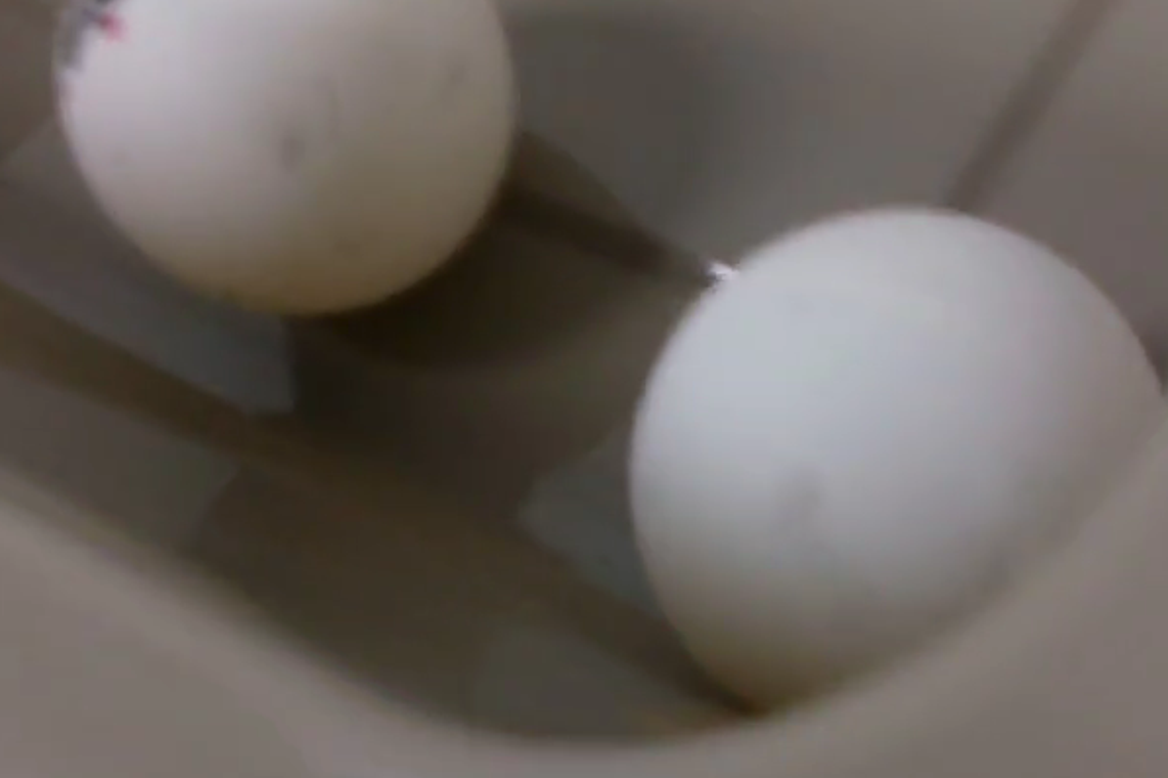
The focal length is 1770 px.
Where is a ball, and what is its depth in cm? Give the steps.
Pixel: (286, 85)
Edge pixels: (59, 105), (515, 105)
Apparent size = 515 - 59 = 456 px
True size ≈ 3.7 cm
Depth = focal length * true size / apparent size = 1770 * 3.7 / 456 = 14.4 cm
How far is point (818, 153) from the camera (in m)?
0.175
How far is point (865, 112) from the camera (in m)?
0.175
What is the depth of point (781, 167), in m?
0.176
